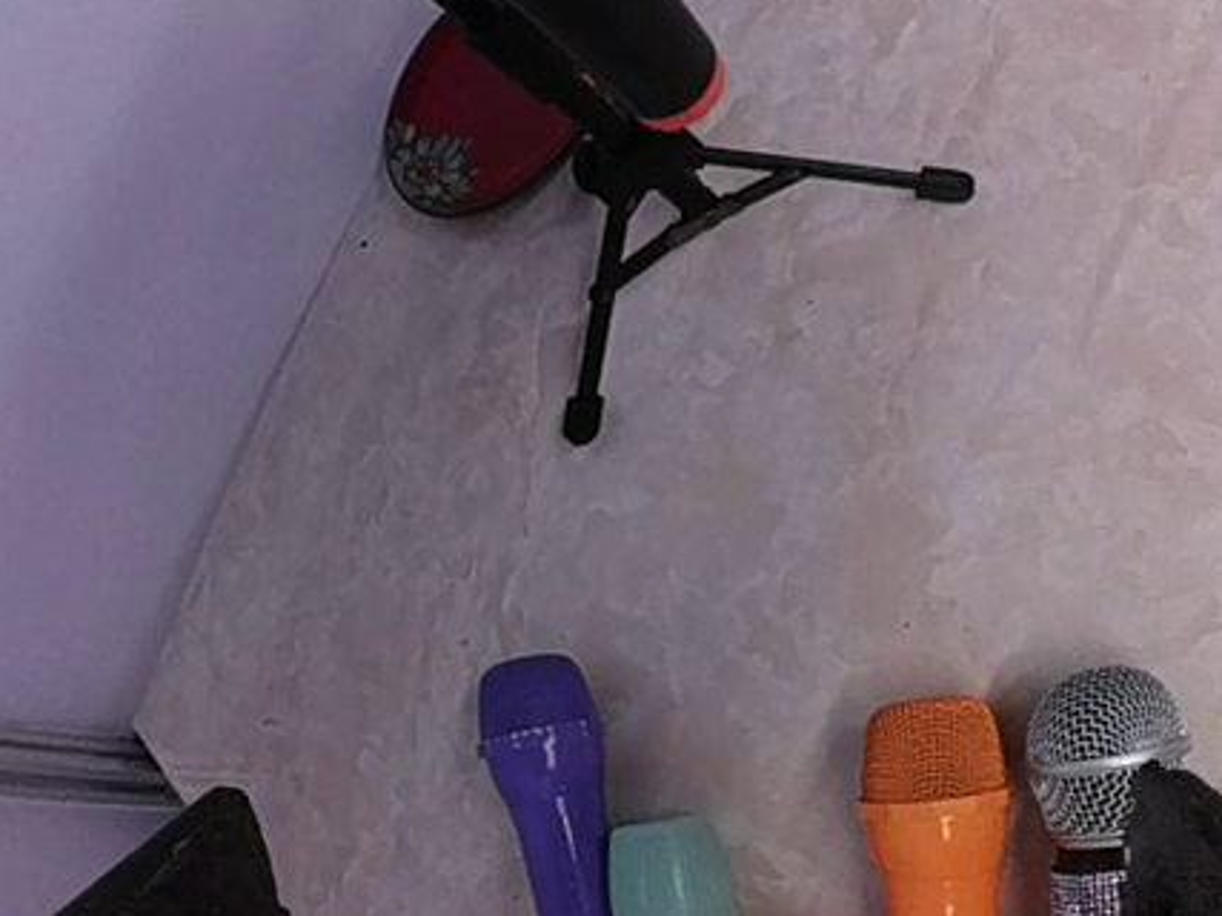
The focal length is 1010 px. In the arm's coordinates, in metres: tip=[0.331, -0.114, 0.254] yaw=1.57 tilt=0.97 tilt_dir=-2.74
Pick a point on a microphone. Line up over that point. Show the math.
Microphone: pixel (934, 774)
Where the gripper would land: (1057, 765)
Gap right in the picture ≈ -0.038 m
Gap up in the picture ≈ 0.001 m
Picture right, in the arm's axes = (cos(yaw), sin(yaw)) = (cos(1.57), sin(1.57)) = (0.001, 1.000)
Picture up, in the arm's axes = (-sin(yaw), cos(yaw)) = (-1.000, 0.001)
Move = gap right · picture right + gap up · picture up = -0.038 · (0.001, 1.000) + 0.001 · (-1.000, 0.001) = (-0.001, -0.038) m
New position = tip + move = (0.331, -0.114) + (-0.001, -0.038) = (0.330, -0.152) m
Length of the move = √((-0.001)² + (-0.038)²) = 0.038 m
Lined up before the move (within 0.02 m)? 0.038 ≥ 0.02, so no
